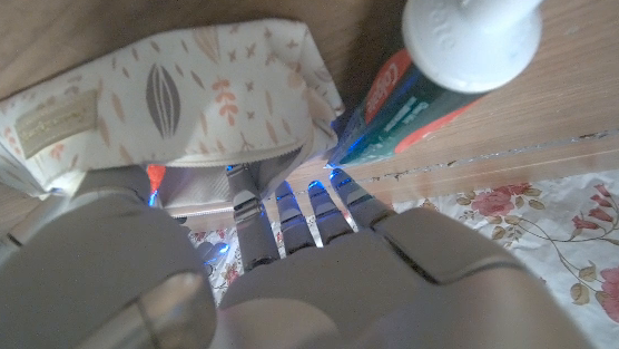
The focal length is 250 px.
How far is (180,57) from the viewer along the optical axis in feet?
0.264

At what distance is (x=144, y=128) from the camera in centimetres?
8.3

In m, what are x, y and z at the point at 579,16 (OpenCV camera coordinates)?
(0.106, -0.057, 0.110)

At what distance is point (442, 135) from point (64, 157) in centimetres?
23.4

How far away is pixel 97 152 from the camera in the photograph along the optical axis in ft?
0.274

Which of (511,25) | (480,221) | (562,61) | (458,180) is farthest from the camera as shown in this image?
(480,221)

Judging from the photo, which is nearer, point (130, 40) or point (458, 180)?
point (130, 40)

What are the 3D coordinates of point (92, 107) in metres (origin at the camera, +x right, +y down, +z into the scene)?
(-0.077, -0.022, 0.085)

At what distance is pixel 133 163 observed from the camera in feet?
0.273

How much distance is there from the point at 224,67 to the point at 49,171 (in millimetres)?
79

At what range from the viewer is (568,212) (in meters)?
0.440

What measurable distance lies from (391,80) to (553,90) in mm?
141

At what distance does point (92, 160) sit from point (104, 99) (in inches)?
0.78

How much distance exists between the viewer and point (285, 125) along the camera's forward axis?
0.088 m

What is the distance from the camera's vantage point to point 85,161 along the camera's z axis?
0.274 ft

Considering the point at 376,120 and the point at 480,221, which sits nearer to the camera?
the point at 376,120

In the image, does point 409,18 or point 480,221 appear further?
point 480,221

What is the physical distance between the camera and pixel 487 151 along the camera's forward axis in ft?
0.872

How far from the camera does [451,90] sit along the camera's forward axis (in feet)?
0.255

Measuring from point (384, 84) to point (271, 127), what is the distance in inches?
1.74

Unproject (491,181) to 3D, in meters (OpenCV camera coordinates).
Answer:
(0.293, 0.011, 0.424)

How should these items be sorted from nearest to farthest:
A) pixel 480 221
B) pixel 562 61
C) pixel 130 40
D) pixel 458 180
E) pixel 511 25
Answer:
1. pixel 511 25
2. pixel 130 40
3. pixel 562 61
4. pixel 458 180
5. pixel 480 221

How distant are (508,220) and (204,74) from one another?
555mm
